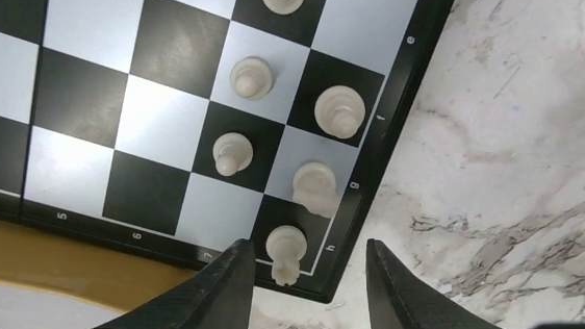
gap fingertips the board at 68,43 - 5 inches
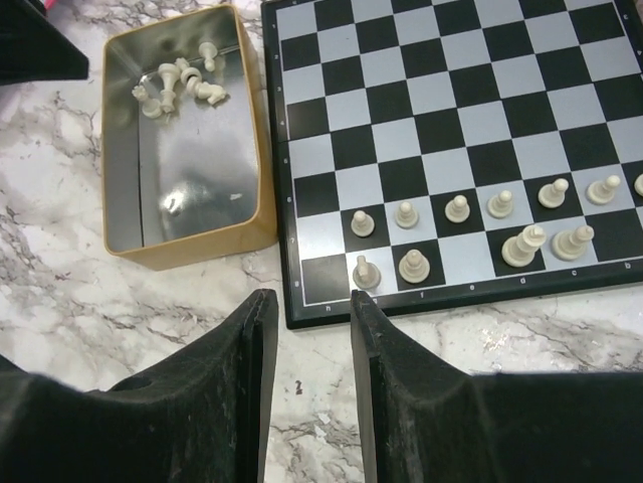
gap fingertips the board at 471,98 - 9 inches
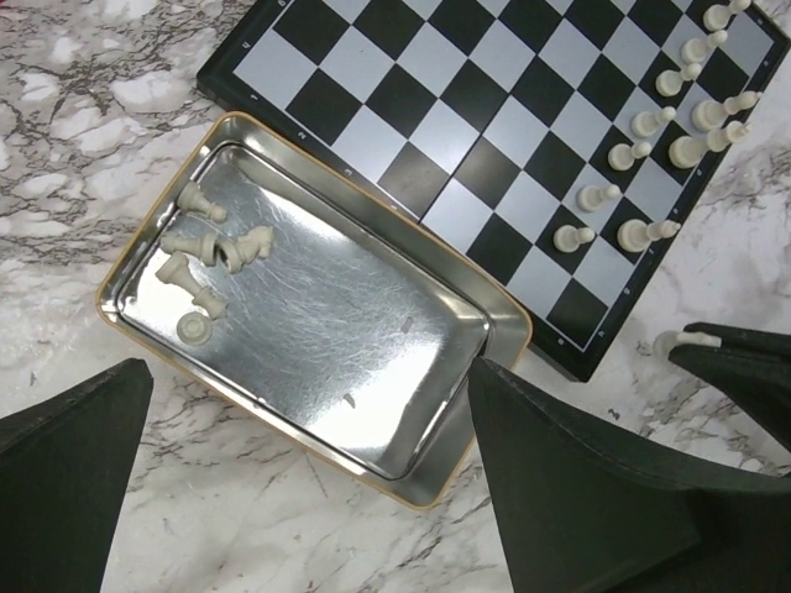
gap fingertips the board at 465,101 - 9 inches
